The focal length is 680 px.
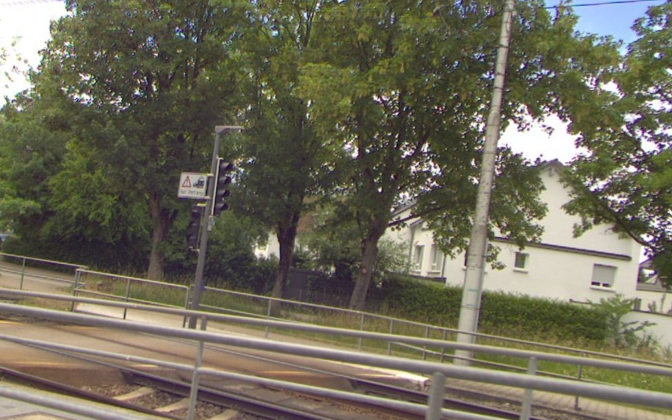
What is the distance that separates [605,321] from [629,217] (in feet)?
49.1

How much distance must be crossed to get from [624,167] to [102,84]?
17.2m

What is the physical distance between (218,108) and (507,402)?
14.2 metres

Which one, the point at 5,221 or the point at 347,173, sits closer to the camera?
the point at 347,173

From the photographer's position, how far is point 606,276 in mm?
43638

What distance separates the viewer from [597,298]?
4328 centimetres

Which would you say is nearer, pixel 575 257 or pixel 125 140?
pixel 125 140

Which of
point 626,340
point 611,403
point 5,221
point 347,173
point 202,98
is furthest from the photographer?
point 626,340

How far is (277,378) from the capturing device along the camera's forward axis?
394 inches

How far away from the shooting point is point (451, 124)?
18868 millimetres

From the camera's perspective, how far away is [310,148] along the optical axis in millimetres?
21984

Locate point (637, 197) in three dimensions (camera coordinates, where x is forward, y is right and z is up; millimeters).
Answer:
(24403, 9602, 344)

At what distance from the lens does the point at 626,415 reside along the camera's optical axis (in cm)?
1195

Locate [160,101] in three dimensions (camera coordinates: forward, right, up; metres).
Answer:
(20.88, -5.51, 3.30)

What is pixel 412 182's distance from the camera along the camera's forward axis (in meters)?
22.2

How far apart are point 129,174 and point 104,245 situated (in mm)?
16942

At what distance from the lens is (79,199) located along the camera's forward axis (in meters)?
34.1

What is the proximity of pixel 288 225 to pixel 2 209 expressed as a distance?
835 inches

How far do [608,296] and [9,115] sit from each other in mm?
40253

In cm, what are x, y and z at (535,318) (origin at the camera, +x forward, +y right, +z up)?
(3824, 1028, -554)

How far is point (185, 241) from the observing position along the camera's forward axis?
1425 inches

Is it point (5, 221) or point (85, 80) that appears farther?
point (5, 221)

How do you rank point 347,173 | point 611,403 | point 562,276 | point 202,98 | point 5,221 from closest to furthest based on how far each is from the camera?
point 611,403 < point 347,173 < point 202,98 < point 5,221 < point 562,276
